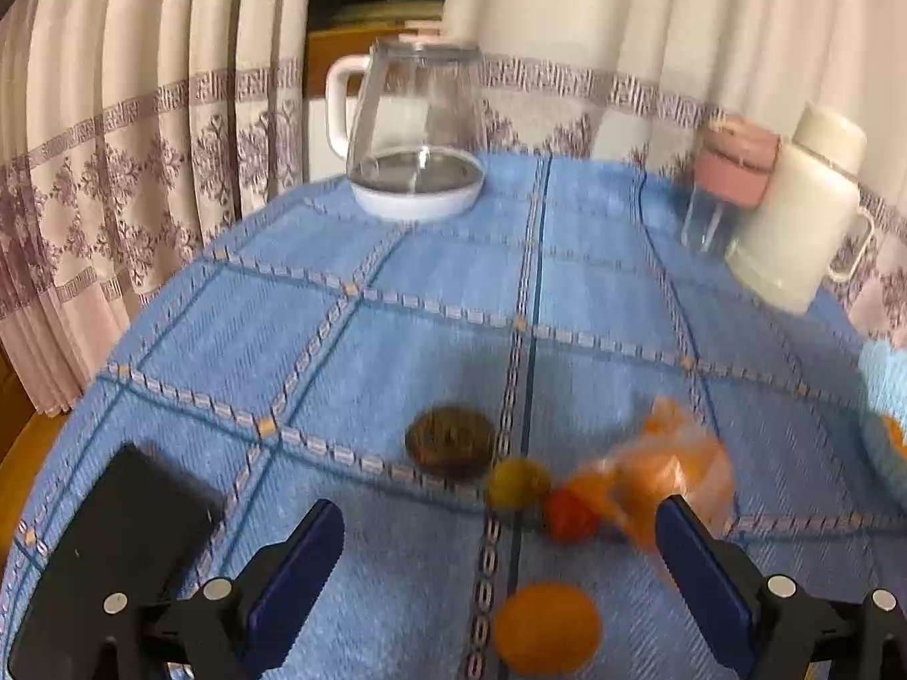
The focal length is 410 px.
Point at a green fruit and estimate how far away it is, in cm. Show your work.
Pixel: (518, 484)
Edges: (486, 485), (551, 485)
Span in pixels = 551 - 486 = 65 px
Real span: about 2.9 cm
Depth = focal length * real span / span in pixels = 410 * 2.9 / 65 = 18.3 cm
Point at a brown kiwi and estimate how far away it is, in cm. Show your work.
Pixel: (451, 440)
Edges: (405, 433), (494, 452)
Span in pixels = sqrt((494 - 405)^2 + (452 - 433)^2) = 91 px
Real span: about 4.3 cm
Depth = focal length * real span / span in pixels = 410 * 4.3 / 91 = 19.4 cm
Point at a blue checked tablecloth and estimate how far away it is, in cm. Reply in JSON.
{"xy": [403, 293], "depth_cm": 28.9}
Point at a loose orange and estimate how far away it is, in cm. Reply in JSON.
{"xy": [547, 628], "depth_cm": 12.2}
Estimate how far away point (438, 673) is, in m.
0.13
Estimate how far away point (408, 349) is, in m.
0.25
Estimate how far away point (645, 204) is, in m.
0.48
